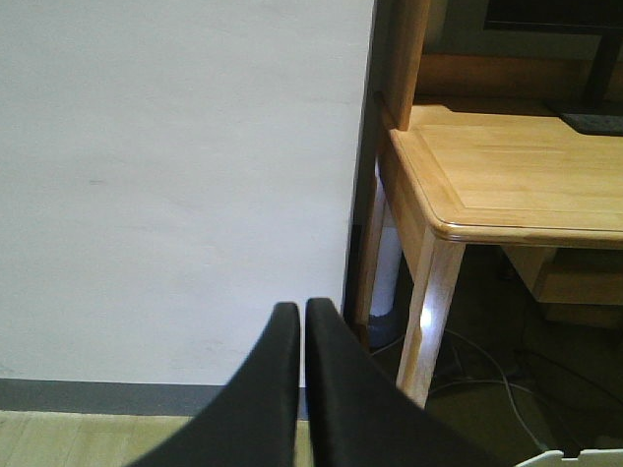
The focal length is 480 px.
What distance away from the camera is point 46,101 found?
760mm

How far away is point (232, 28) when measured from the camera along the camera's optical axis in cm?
71.1

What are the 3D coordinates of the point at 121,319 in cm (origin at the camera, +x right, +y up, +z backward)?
(-38.9, -17.5, -100.5)

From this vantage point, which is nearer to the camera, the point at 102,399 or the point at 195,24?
the point at 195,24

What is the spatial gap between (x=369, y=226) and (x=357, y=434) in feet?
3.51

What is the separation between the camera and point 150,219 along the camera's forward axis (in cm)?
88.2

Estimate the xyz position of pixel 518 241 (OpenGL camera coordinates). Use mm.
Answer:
(235, -9, -566)

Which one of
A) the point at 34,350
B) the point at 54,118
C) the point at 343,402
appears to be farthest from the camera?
the point at 34,350

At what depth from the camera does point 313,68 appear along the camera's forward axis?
0.74 metres

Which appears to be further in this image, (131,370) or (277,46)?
(131,370)

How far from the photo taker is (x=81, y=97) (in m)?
0.76

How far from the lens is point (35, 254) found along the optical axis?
3.006 feet

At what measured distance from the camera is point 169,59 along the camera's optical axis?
73.2 cm

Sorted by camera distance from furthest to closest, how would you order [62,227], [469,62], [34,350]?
1. [34,350]
2. [469,62]
3. [62,227]

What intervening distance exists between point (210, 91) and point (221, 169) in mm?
135

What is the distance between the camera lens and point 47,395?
1.10m

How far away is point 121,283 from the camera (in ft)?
3.14

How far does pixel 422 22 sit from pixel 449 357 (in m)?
0.97

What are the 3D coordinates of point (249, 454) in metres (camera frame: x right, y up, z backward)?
(-0.008, -0.027, -0.061)

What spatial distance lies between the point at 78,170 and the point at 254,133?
31.1 centimetres

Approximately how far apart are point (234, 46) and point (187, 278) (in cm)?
45.5

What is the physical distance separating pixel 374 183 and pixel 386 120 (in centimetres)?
20.7

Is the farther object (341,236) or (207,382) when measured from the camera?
(207,382)
